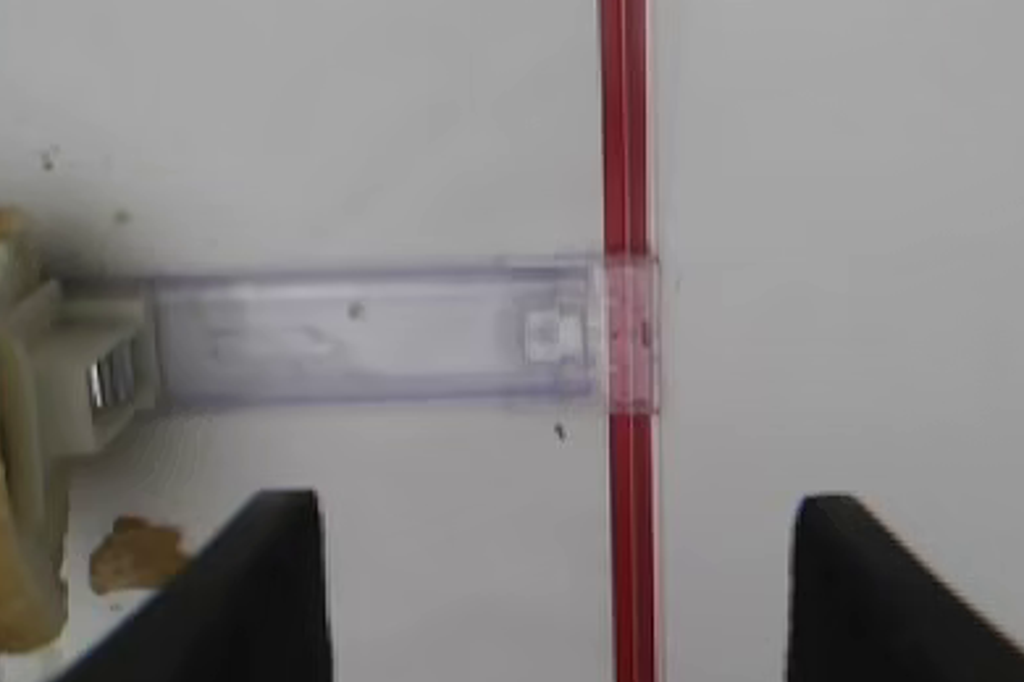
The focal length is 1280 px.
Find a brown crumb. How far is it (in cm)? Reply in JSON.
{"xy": [143, 554], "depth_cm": 31.2}
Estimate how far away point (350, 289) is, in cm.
29.7
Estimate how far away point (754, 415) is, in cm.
30.5
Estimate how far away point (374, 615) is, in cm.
31.6
